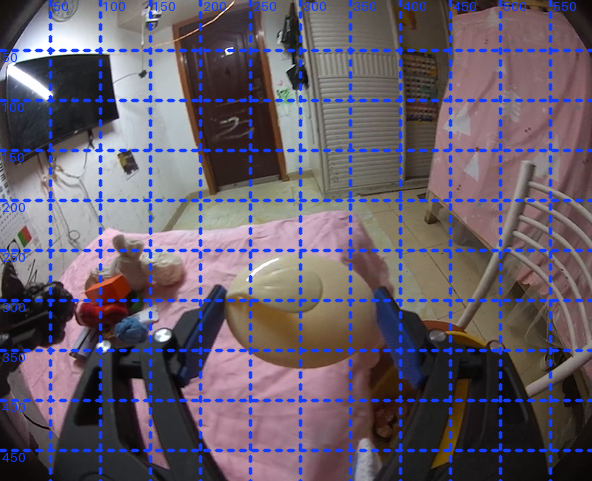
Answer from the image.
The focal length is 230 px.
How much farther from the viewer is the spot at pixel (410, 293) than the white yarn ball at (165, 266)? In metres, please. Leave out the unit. 0.816
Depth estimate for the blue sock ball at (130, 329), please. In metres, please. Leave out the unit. 0.165
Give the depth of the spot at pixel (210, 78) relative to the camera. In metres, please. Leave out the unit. 1.758
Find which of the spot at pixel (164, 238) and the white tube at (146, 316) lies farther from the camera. spot at pixel (164, 238)
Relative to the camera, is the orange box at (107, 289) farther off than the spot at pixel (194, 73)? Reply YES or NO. NO
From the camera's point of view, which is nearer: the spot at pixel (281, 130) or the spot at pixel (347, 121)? spot at pixel (347, 121)
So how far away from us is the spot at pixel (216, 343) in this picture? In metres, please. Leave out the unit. 0.181
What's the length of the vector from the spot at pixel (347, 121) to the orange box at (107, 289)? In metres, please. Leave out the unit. 1.757
